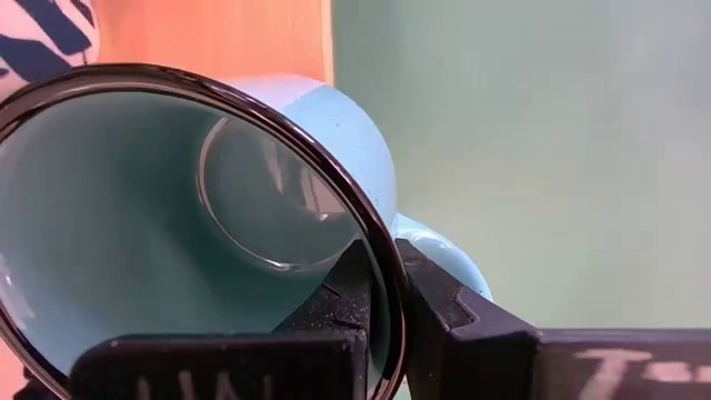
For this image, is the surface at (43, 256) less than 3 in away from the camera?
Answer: no
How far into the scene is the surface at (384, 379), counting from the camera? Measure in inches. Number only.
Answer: 3.4
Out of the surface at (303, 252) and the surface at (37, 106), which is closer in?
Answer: surface at (37, 106)
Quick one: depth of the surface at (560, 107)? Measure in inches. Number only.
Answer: 10.9
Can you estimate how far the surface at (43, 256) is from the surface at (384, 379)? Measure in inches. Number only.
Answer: 4.2
